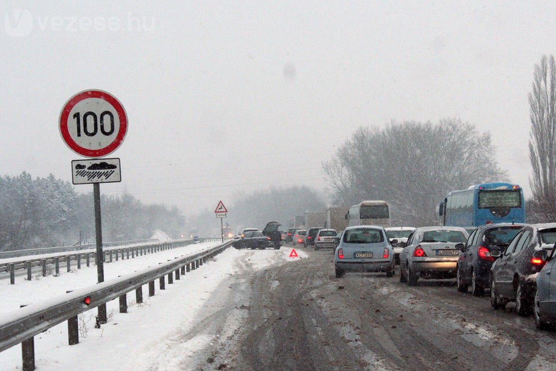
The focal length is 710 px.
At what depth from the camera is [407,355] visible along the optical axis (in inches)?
300

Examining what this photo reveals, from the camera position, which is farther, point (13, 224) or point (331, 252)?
point (13, 224)

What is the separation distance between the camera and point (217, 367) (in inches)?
282

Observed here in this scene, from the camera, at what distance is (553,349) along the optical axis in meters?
7.90

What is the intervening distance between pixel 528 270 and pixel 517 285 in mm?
622

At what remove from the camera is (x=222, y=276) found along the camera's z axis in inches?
837

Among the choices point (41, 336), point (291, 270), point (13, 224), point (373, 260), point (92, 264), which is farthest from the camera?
point (13, 224)

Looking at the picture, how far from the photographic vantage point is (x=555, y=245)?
9.71m

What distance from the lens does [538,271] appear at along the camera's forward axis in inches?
411

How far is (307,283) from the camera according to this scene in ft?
60.9

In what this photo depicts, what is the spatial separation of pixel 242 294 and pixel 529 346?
331 inches

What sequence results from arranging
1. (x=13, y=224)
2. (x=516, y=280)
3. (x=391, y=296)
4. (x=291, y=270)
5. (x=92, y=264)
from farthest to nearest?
(x=13, y=224), (x=92, y=264), (x=291, y=270), (x=391, y=296), (x=516, y=280)

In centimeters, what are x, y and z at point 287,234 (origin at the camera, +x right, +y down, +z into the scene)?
(99, 495, 7126)

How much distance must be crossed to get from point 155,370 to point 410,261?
38.3 feet

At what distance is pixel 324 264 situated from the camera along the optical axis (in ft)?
94.7

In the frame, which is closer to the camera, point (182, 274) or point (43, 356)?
point (43, 356)

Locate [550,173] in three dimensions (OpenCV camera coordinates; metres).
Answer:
(18.81, -0.80, 48.94)

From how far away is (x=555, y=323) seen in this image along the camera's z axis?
924cm

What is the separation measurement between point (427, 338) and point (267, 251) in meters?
37.9

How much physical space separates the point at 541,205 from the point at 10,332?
3967 cm

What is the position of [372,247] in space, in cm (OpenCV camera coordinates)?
(274, 179, 2048)

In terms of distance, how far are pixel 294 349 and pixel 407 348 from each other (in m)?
1.29

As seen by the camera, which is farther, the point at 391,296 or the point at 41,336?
the point at 391,296
